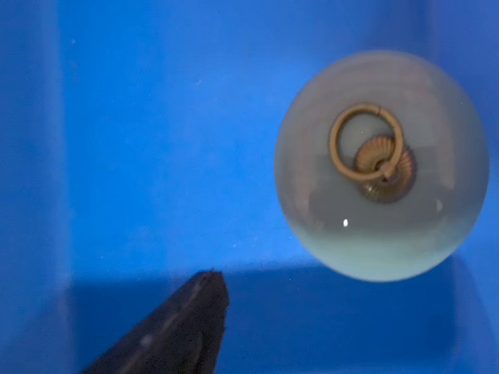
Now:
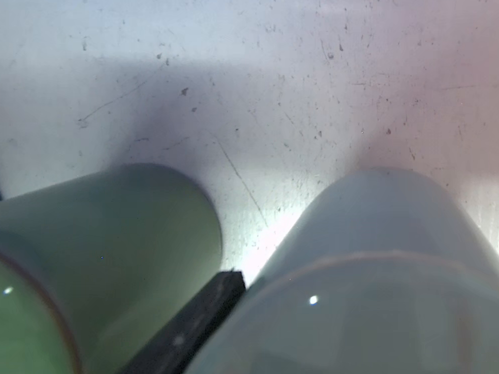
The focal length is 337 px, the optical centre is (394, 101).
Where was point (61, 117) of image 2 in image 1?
out of view
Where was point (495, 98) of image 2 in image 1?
out of view
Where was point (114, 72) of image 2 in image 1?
out of view
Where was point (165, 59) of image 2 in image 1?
out of view
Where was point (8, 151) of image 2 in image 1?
out of view
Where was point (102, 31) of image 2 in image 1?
out of view
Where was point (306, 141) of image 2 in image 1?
out of view
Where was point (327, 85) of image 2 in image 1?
out of view
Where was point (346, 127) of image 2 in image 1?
out of view
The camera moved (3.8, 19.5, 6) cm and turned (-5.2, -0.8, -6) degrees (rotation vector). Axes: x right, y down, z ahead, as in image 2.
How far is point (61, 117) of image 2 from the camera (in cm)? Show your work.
Match in image 1: out of view, so can't triangulate
Estimated depth: about 16.7 cm
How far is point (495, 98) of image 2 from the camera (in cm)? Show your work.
Match in image 1: out of view, so can't triangulate
Estimated depth: about 16.5 cm
